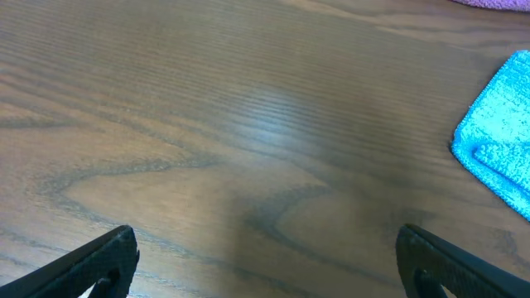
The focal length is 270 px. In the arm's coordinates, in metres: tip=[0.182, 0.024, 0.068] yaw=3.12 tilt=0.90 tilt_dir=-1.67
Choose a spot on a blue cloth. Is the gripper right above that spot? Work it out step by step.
Blue cloth: at (490, 147)
Going straight down, the gripper lands at: (249, 262)
Error right in the picture ≈ 0.189 m
Error up in the picture ≈ 0.086 m
Picture right, in the arm's axes = (cos(yaw), sin(yaw)) = (cos(3.12), sin(3.12)) = (-1.000, 0.022)
Picture up, in the arm's axes = (-sin(yaw), cos(yaw)) = (-0.022, -1.000)
Move = error right * picture right + error up * picture up = 0.189 * (-1.000, 0.022) + 0.086 * (-0.022, -1.000) = (-0.191, -0.082) m
Target = tip + move = (0.182, 0.024) + (-0.191, -0.082) = (-0.009, -0.058) m
Distance to move = sqrt((-0.191)^2 + (-0.082)^2) = 0.208 m
Lined up (within 0.02 m)? 0.208 >= 0.02, so no
